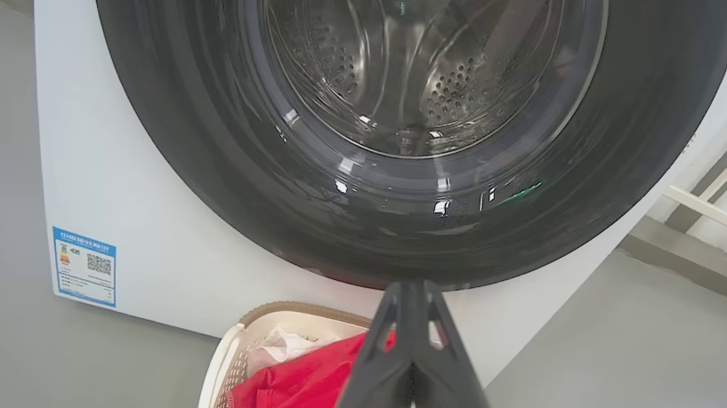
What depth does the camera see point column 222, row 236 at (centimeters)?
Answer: Roughly 50cm.
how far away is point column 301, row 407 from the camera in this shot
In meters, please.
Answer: The depth is 0.47m.
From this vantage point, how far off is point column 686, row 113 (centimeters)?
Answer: Point column 686, row 113 sits about 34cm away.
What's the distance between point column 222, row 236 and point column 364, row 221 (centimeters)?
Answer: The distance is about 16cm.
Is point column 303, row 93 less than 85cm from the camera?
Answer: Yes
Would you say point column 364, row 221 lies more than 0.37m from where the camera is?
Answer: Yes
